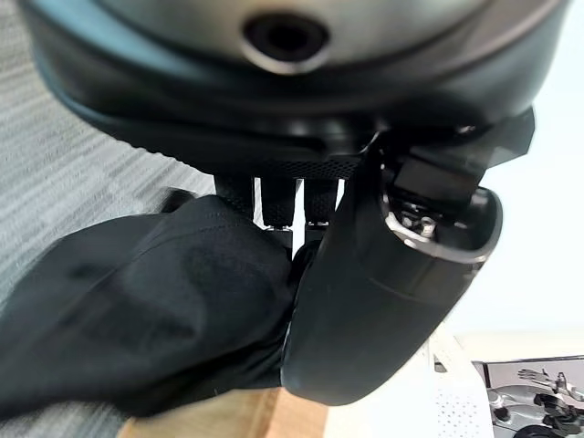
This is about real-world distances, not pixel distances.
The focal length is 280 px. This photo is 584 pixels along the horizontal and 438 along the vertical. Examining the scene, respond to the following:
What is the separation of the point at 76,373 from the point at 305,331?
0.250 ft

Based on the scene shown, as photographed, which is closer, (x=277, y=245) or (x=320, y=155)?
(x=320, y=155)

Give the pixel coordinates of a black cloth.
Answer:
(147, 302)

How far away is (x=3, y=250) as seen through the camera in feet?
1.459

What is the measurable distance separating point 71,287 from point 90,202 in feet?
1.886

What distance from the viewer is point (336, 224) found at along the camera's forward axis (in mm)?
73

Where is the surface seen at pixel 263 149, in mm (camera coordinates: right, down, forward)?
(-10, -19, 64)

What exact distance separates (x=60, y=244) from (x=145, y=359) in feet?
0.266

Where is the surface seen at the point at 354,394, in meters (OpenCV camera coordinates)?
(0.016, 0.053, 0.090)

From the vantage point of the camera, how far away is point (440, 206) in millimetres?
65

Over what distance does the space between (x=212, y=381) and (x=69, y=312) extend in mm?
56

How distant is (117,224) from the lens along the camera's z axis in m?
0.136

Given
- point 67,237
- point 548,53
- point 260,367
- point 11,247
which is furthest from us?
point 11,247

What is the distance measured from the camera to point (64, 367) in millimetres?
90

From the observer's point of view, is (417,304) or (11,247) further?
(11,247)

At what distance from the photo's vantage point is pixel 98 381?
88 millimetres

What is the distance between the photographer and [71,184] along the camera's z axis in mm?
541

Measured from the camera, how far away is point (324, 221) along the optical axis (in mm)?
137
